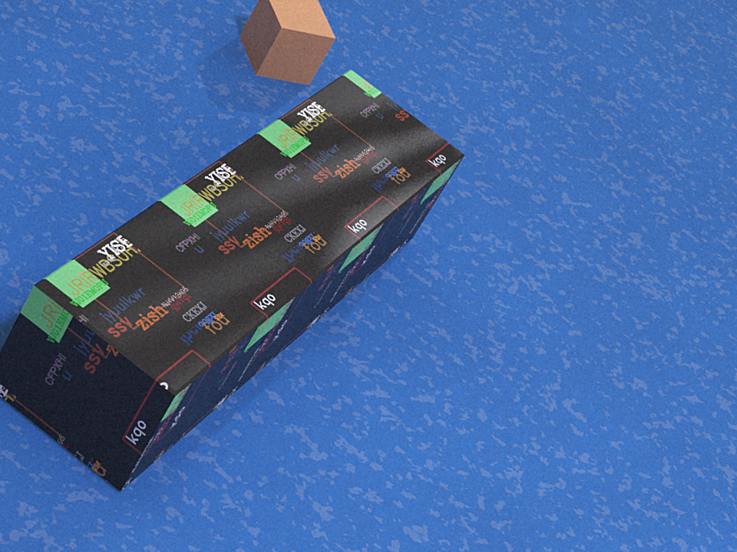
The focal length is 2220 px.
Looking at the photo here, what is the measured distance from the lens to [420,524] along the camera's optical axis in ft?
2.205

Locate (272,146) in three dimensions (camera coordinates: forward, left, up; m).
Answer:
(0.709, 0.031, 0.041)

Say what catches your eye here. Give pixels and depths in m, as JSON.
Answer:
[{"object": "cube", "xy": [287, 39], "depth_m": 0.808}]

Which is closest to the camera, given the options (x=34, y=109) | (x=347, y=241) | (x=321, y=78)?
(x=347, y=241)

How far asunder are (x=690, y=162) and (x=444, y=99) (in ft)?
0.390

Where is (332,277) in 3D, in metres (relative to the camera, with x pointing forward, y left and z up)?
(0.693, 0.011, -0.001)

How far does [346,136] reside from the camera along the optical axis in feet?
2.407

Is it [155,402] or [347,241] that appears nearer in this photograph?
[155,402]

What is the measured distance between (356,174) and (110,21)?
13.2 centimetres

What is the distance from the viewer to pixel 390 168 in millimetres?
732

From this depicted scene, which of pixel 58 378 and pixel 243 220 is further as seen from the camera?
pixel 243 220

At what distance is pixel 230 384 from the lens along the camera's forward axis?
662mm

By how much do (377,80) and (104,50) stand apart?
11.9 centimetres

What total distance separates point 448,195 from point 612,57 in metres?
0.172

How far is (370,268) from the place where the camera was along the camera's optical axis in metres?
0.746

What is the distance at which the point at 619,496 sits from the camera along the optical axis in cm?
72.8

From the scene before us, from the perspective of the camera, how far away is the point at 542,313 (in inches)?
30.96

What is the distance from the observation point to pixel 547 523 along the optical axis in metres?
0.701
